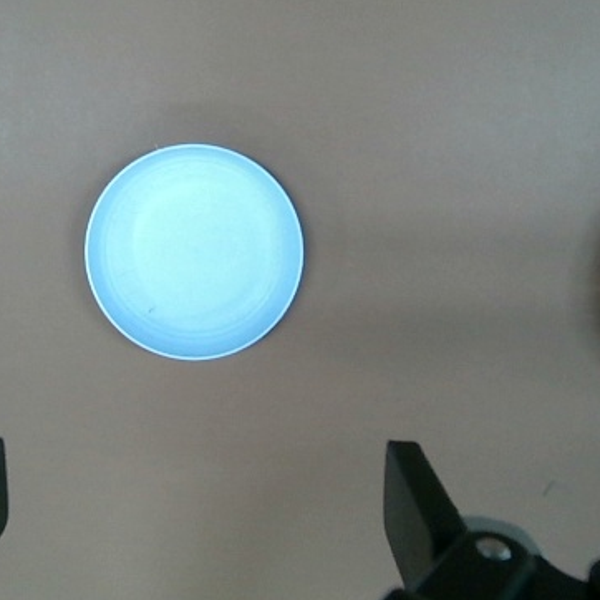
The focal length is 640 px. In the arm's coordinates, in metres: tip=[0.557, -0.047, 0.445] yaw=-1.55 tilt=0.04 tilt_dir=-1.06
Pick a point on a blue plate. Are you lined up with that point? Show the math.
Blue plate: at (193, 254)
Spot straight below the gripper: (210, 268)
Offset right in the image ≈ -0.016 m
Offset up in the image ≈ 0.014 m
Image right, in the arm's axes = (cos(yaw), sin(yaw)) = (cos(-1.55), sin(-1.55)) = (0.021, -1.000)
Image up, in the arm's axes = (-sin(yaw), cos(yaw)) = (1.000, 0.021)
Move = offset right × image right + offset up × image up = -0.016 × (0.021, -1.000) + 0.014 × (1.000, 0.021) = (0.014, 0.016) m
Goal = tip + move = (0.557, -0.047) + (0.014, 0.016) = (0.571, -0.031) m
Distance to move = √(0.014² + 0.016²) = 0.021 m
Lined up (within 0.02 m)? 0.021 ≥ 0.02, so no
